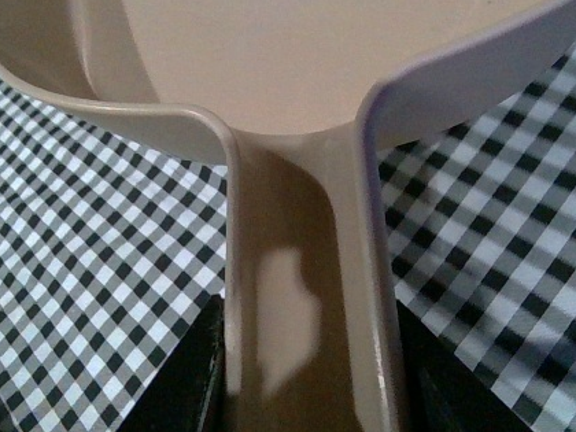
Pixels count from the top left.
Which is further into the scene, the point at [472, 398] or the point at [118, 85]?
The point at [118, 85].
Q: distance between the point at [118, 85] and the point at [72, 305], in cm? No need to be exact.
19 centimeters.
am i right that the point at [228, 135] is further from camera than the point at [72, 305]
No.
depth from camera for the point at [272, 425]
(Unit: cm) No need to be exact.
9 centimeters.
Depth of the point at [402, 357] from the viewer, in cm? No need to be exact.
8 centimeters.
